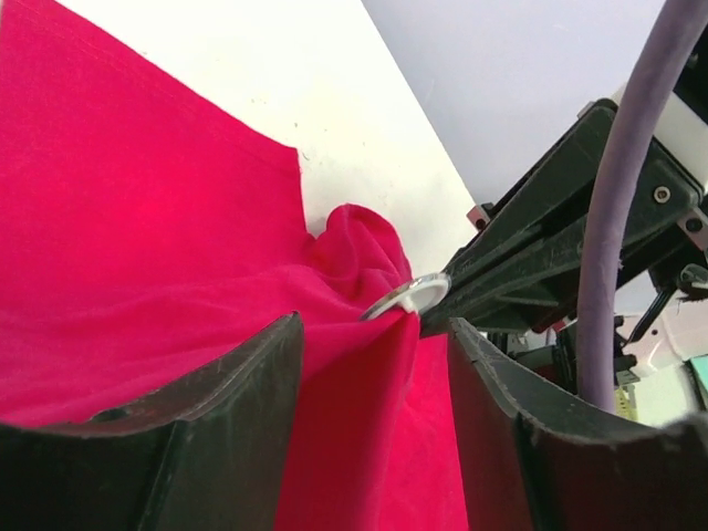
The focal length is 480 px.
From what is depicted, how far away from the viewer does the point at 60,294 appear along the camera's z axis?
8.08 inches

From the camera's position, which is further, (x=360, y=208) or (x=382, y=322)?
(x=360, y=208)

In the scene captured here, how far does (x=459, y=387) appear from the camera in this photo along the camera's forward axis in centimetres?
12.1

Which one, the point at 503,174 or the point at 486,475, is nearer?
the point at 486,475

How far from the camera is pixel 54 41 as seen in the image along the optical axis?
24.5 centimetres

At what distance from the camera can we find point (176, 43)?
1.032ft

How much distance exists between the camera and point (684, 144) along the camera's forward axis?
0.19m

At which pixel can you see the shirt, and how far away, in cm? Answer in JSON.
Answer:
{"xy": [123, 254], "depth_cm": 23.4}

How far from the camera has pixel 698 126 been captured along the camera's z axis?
0.598 ft

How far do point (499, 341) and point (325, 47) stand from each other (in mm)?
406

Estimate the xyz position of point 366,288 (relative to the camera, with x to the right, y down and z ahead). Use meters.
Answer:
(0.010, 0.016, 0.347)

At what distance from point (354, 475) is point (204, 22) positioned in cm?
31.9

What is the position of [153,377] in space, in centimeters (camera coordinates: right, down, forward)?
(-8.8, 4.9, 21.6)

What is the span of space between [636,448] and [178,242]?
0.25 meters

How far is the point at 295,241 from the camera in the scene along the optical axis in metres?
0.34

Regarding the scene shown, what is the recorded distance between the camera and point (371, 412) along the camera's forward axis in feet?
0.54

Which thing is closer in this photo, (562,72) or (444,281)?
(444,281)

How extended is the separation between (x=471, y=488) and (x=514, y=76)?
0.69 m
